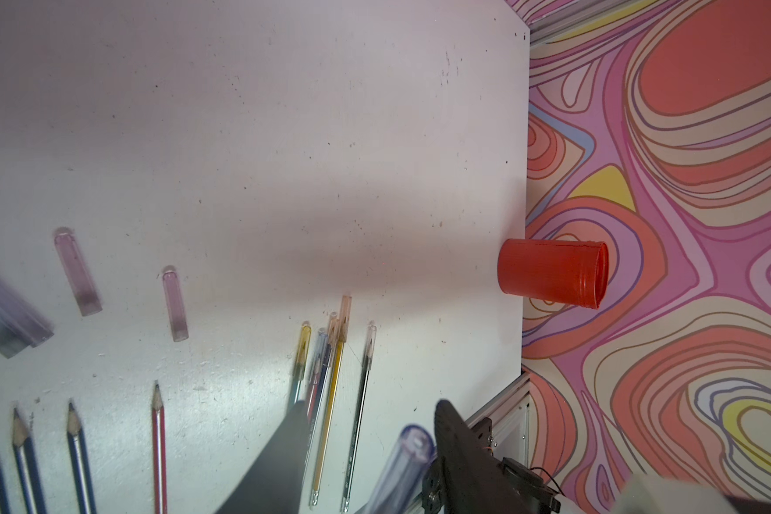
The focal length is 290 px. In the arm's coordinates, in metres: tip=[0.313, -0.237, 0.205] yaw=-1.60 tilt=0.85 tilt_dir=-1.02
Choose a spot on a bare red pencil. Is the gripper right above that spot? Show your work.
Bare red pencil: pixel (158, 412)
Spot straight below the gripper: (207, 312)
Error right in the picture ≈ -0.034 m
Error up in the picture ≈ -0.062 m
Picture right, in the arm's axes = (cos(yaw), sin(yaw)) = (cos(-1.60), sin(-1.60)) = (-0.029, -1.000)
Picture up, in the arm's axes = (-sin(yaw), cos(yaw)) = (1.000, -0.029)
Move = error right × picture right + error up × picture up = -0.034 × (-0.029, -1.000) + (-0.062) × (1.000, -0.029) = (-0.061, 0.036) m
New position = tip + move = (0.313, -0.237) + (-0.061, 0.036) = (0.252, -0.201) m
Length of the move = √((-0.061)² + 0.036²) = 0.071 m
Lined up (within 0.02 m)? 0.071 ≥ 0.02, so no
